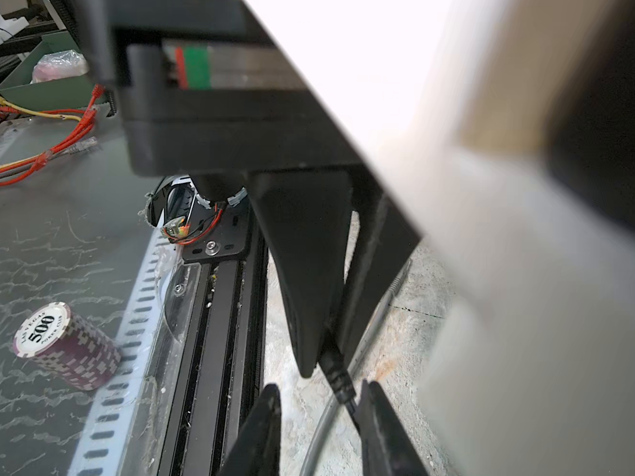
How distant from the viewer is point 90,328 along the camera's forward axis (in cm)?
26.6

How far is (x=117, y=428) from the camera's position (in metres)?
0.27

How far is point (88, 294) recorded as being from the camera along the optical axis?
34.6 cm

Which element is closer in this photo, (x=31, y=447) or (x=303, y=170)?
(x=303, y=170)

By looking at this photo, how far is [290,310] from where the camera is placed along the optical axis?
0.10 m

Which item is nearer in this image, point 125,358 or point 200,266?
point 125,358

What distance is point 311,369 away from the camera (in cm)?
11.4

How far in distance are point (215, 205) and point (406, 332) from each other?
0.807ft

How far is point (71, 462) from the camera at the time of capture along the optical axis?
0.839ft

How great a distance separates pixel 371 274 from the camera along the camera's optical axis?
9.0 centimetres

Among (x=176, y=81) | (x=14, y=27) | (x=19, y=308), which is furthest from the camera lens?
(x=14, y=27)

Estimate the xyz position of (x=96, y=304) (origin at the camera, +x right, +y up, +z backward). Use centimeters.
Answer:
(-22.4, -6.3, -33.7)

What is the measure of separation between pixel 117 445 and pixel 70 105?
603 mm

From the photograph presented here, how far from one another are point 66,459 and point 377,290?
298mm

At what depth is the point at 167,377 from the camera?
0.28 metres

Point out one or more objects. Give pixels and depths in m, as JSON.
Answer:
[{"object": "thin black plug", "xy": [339, 382], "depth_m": 0.105}]

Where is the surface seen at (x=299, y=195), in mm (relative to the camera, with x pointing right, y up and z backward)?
(-4, 9, -68)

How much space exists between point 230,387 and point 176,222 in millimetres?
184
